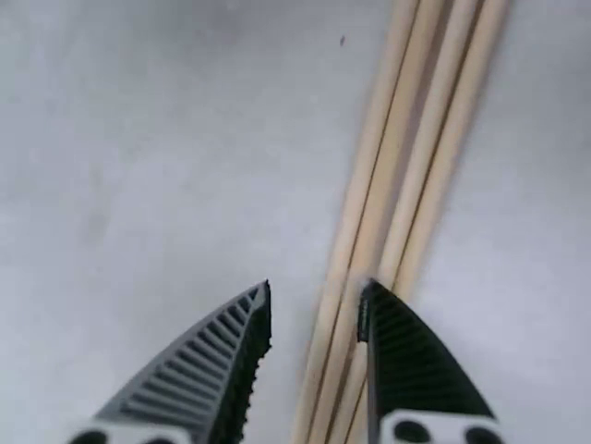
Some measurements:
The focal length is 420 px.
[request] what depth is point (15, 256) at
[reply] Point (15, 256) sits about 15.9cm away.
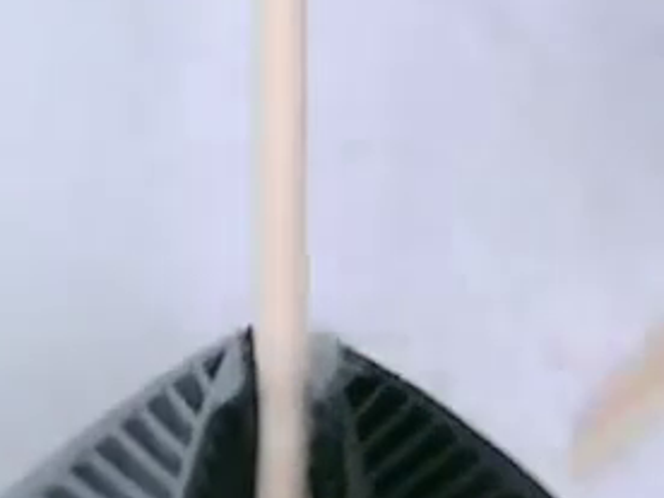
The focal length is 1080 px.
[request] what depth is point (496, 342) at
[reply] Point (496, 342) sits about 23.8cm away.
